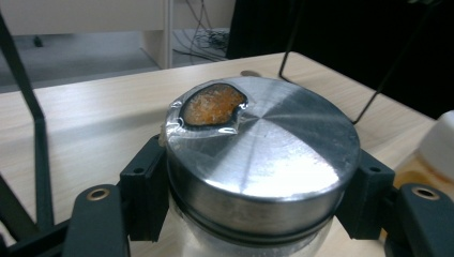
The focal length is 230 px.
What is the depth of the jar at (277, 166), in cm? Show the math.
Physical size ~ 5.6 cm
Edge pixels: (168, 165), (356, 168)
Apparent size = sqrt((356 - 168)**2 + (168 - 165)**2) = 188 px
Distance = focal length * physical size / apparent size = 230 * 5.6 / 188 = 6.9 cm
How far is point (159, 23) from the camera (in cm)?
168.1
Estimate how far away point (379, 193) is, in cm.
7.3
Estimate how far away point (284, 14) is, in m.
1.35
